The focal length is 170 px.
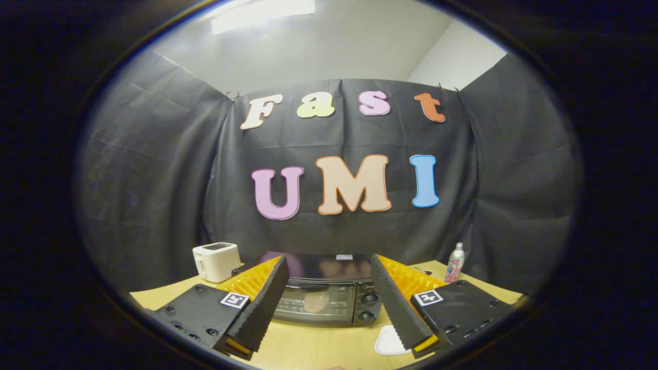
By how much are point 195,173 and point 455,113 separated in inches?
71.15

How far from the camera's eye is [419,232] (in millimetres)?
768

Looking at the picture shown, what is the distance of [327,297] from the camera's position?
289 mm

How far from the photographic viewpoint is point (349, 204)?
80.6cm

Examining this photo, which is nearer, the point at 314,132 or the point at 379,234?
the point at 379,234

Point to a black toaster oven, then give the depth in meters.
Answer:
(329,295), 0.288 meters

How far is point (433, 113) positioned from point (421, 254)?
3.256 ft

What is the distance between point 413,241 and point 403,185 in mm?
334

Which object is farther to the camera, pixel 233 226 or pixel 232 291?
pixel 233 226

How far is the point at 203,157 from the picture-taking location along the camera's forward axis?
33.37 inches

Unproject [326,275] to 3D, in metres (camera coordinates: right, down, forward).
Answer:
(-0.016, 0.216, 0.334)

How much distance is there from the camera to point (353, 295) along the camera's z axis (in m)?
0.278

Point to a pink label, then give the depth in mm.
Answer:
[455,263], 449 mm

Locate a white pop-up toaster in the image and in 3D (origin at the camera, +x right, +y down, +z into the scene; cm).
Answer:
(216,261), at (-44.7, 30.4, 47.3)

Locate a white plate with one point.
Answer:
(389, 343)

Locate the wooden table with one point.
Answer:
[318, 350]

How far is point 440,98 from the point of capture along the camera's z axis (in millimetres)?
855

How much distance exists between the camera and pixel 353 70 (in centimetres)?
136.7

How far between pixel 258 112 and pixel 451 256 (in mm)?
1444

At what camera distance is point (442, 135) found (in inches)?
32.09

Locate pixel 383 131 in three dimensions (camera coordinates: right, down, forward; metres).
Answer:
(0.280, -0.385, 0.851)

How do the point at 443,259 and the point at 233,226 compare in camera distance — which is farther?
the point at 233,226
